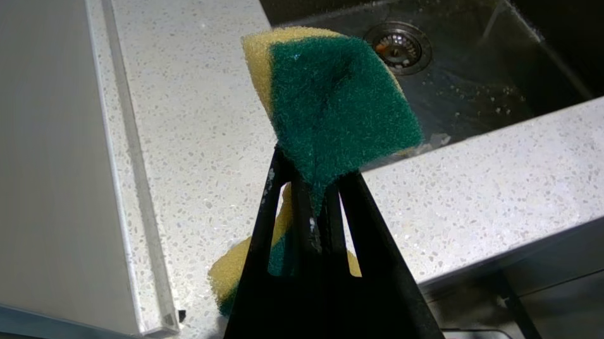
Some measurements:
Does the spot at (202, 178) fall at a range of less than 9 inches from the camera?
No.
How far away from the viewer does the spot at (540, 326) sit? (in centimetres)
97.1
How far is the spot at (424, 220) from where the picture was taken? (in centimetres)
33.1
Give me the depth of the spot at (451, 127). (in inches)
25.1
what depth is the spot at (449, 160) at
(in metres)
0.359
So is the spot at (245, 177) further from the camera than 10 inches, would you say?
Yes.
